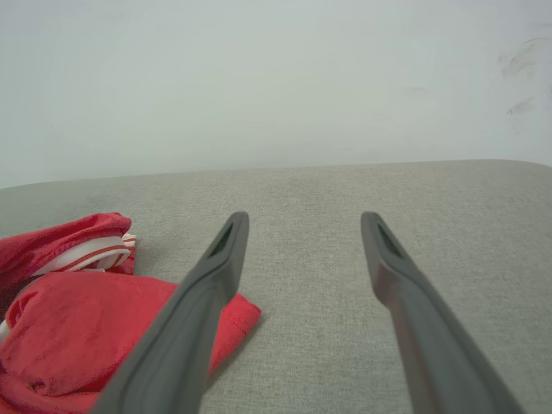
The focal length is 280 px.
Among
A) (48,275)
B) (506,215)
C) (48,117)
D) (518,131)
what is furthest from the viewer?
(48,117)

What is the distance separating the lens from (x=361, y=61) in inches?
19.81

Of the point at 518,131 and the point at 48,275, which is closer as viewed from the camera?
the point at 48,275

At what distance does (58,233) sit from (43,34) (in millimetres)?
582

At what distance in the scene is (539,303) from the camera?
201 mm

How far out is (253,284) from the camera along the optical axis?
258 mm

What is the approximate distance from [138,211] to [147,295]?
0.683 ft

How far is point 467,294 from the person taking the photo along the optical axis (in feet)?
0.710

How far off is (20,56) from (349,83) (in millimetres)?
699

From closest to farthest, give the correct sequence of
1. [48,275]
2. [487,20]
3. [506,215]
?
[48,275]
[506,215]
[487,20]

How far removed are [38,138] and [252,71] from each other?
58.1 centimetres

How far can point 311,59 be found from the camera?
517mm

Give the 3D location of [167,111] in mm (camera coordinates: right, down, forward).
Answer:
(-235, -208, 625)

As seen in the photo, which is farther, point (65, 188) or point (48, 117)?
point (48, 117)

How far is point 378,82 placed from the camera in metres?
0.518

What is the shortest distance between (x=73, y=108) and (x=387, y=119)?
0.695m

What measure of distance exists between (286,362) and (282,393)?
2.0 cm

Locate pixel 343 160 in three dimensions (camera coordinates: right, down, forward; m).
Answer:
(0.152, -0.106, 0.619)

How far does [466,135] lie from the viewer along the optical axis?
0.541m

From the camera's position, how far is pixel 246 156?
0.655 metres

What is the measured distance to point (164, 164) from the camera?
0.705m

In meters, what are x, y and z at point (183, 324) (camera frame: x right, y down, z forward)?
(-0.022, 0.028, 0.068)
